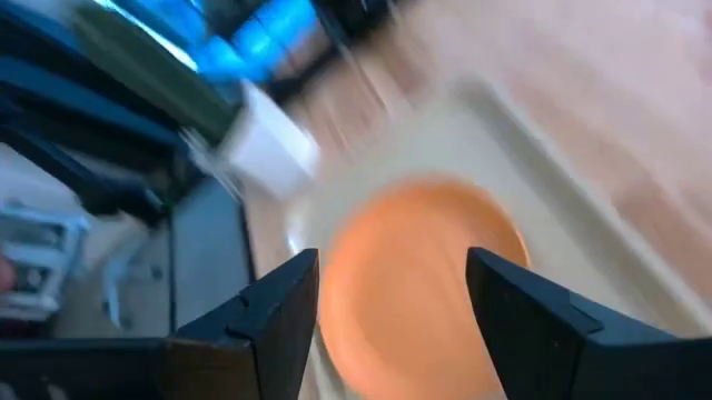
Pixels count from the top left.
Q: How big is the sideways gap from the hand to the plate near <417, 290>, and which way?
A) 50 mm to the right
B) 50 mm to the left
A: A
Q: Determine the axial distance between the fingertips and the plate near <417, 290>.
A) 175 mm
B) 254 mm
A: B
